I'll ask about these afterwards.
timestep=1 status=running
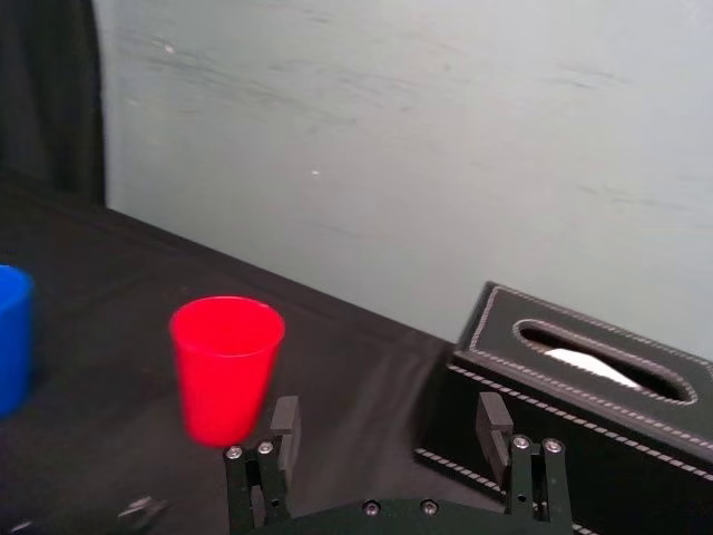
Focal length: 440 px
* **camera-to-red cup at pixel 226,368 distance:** 24.1 cm
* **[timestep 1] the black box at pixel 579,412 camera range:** 24.2 cm
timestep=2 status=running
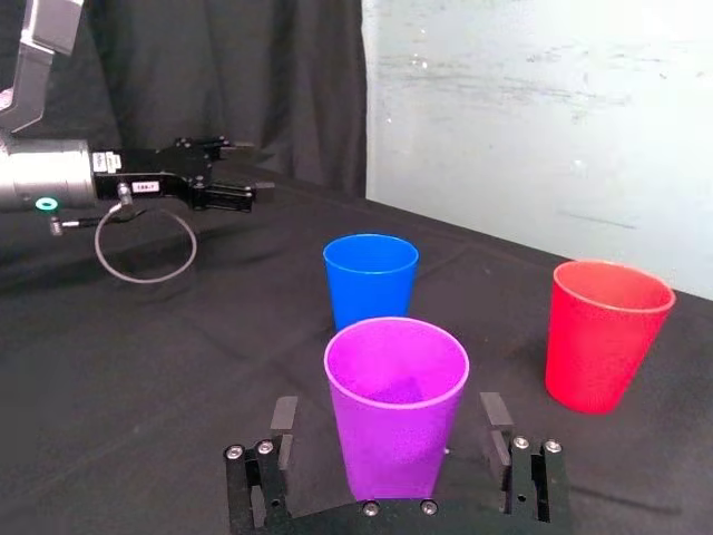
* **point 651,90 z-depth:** 61.7 cm
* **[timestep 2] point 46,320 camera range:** 36.6 cm
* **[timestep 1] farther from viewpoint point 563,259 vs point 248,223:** point 248,223
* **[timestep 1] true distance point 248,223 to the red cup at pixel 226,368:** 63.7 cm
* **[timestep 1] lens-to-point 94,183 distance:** 87.2 cm
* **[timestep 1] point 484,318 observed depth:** 30.7 cm
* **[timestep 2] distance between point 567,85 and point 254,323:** 62.5 cm
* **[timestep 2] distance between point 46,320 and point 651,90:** 78.2 cm
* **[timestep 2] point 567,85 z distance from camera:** 68.7 cm
